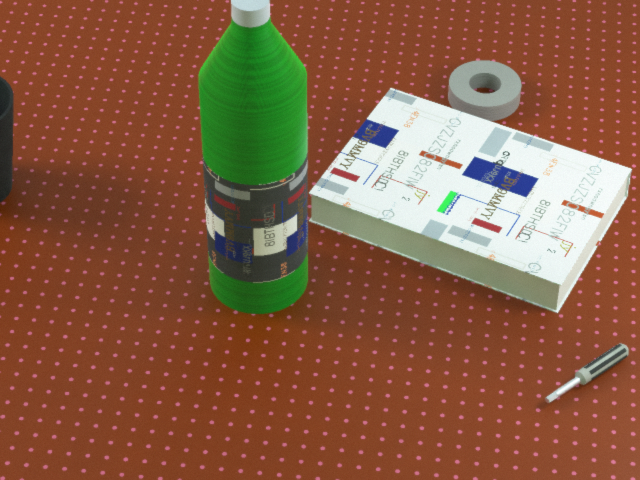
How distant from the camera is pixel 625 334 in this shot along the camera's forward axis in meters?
1.588

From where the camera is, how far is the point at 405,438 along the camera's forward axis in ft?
4.937

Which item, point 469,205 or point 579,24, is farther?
point 579,24

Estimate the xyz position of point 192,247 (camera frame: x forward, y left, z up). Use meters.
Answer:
(1.663, 0.116, -0.007)

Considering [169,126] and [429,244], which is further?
[169,126]

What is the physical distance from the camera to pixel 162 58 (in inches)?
73.12

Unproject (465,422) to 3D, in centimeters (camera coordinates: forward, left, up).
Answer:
(151.7, -12.1, -15.2)

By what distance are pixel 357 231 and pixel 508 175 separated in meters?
0.149

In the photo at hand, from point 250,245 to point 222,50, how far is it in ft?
0.615

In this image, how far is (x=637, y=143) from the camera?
176.6cm

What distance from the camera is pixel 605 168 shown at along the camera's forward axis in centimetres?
168.7

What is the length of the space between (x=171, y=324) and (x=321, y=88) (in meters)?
0.347

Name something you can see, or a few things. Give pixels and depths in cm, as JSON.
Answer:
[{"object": "bottle", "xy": [255, 164], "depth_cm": 148.0}]

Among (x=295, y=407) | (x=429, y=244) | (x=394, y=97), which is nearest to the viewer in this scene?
(x=295, y=407)

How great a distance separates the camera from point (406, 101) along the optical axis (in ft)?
5.757

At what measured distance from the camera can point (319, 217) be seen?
1680 millimetres

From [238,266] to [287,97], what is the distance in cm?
18.6

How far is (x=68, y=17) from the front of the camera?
6.250 ft
